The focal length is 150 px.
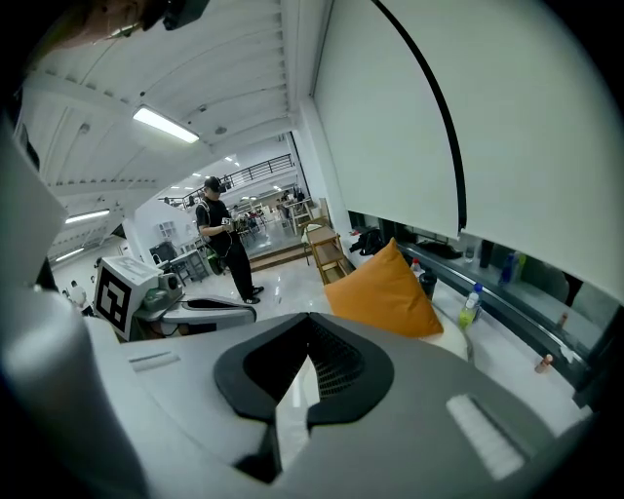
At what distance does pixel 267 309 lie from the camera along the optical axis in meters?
1.83

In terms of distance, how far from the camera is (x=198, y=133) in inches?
76.20

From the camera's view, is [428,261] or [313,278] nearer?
[428,261]

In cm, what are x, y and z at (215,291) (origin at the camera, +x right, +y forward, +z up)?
(-198.4, 265.2, -91.1)

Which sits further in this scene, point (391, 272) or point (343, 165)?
point (343, 165)

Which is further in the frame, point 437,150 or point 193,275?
point 193,275

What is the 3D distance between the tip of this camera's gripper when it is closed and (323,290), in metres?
1.89

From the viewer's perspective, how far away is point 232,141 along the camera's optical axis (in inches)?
105.30

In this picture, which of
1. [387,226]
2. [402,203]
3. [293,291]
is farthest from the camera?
[293,291]

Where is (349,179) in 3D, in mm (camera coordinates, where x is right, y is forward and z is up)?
(455, 1689, 835)

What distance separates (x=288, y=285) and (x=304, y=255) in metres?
0.93

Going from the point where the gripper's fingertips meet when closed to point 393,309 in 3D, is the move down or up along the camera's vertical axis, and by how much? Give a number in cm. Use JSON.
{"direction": "down", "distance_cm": 18.4}

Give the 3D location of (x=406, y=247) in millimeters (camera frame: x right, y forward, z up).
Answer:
(898, 1277, 6)

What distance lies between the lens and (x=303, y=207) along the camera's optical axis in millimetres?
3735

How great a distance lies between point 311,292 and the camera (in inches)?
75.97

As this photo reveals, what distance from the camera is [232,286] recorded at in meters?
2.71

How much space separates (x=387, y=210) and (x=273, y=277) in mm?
2193

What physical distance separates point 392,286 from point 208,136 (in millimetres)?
3841

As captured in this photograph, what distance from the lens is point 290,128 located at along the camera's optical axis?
267.9cm

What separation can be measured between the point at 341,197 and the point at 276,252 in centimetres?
186.3

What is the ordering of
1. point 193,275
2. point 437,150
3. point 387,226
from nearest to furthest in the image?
1. point 437,150
2. point 387,226
3. point 193,275

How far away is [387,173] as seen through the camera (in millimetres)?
932

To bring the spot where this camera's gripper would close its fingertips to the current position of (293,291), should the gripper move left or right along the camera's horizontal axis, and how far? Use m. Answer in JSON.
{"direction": "left", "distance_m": 0.259}

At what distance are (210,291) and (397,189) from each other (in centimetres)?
358.3

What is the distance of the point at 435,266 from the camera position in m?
0.91

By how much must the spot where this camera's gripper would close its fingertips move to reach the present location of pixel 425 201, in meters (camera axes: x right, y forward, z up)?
(0.626, 0.566, 0.308)

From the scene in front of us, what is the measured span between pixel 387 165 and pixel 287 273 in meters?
2.27
